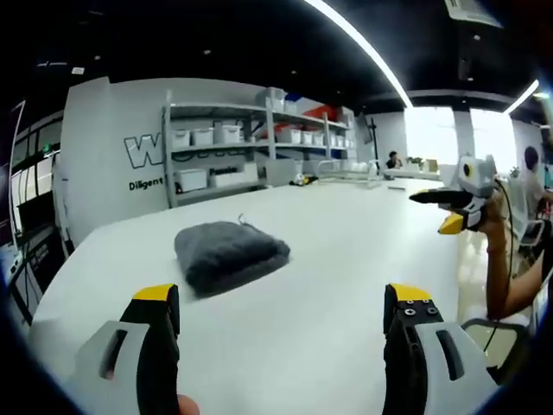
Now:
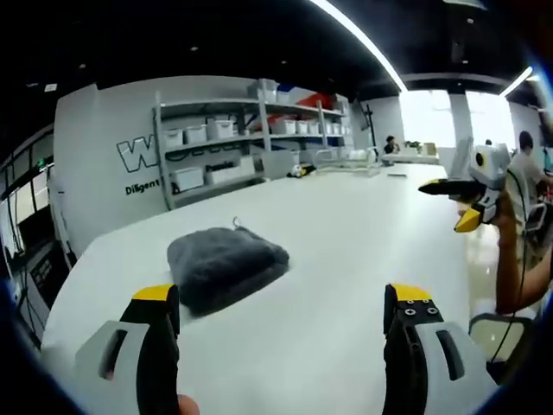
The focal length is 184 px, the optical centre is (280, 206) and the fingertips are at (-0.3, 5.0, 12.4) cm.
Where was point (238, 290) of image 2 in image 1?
[242, 275]
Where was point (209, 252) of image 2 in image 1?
[217, 240]
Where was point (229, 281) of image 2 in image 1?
[234, 267]
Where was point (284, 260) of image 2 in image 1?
[286, 253]
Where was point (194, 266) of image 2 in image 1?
[203, 251]
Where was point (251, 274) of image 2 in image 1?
[255, 262]
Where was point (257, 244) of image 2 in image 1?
[261, 236]
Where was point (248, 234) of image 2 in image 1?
[252, 229]
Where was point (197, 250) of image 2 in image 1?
[205, 238]
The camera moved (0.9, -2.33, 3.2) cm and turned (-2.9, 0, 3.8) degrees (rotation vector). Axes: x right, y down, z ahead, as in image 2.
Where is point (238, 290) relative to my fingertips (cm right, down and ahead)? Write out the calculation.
Match in image 1: (242, 275)
Lens distortion: too large to triangulate
Depth by eye ≈ 24.3 cm
Right of the camera ≈ -6.2 cm
Down from the camera ≈ 12.1 cm
Offset = (right, down, depth) - fingertips = (-6.2, 12.1, 24.3) - (-0.3, 5.0, 12.4) = (-5.9, 7.1, 11.9) cm
If I closed now, would that point be between the fingertips? no
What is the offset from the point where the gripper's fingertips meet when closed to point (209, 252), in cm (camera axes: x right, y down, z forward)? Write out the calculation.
Match in image 1: (217, 240)
Lens distortion: too large to triangulate
Depth by eye ≈ 26.6 cm
Right of the camera ≈ -11.1 cm
Down from the camera ≈ 7.2 cm
Offset = (right, down, depth) - fingertips = (-11.1, 7.2, 26.6) - (-0.3, 5.0, 12.4) = (-10.8, 2.2, 14.2) cm
If I closed now, would that point be between the fingertips? no
